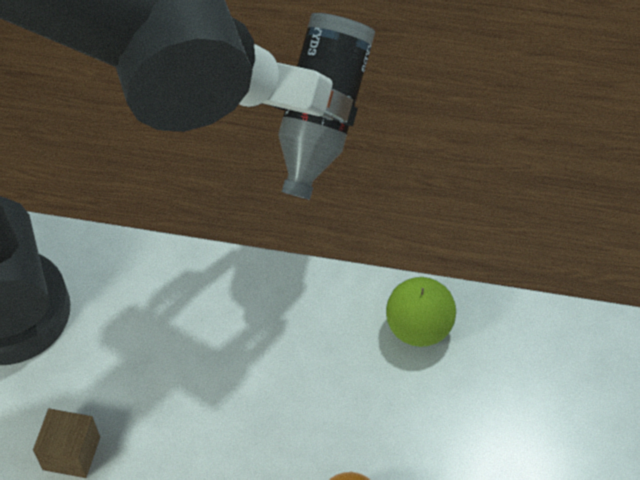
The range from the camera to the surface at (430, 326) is 1.31 m.
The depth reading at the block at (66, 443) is 1.25 m.
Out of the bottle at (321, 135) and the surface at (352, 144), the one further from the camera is the surface at (352, 144).
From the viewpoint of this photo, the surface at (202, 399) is 1.33 m away.
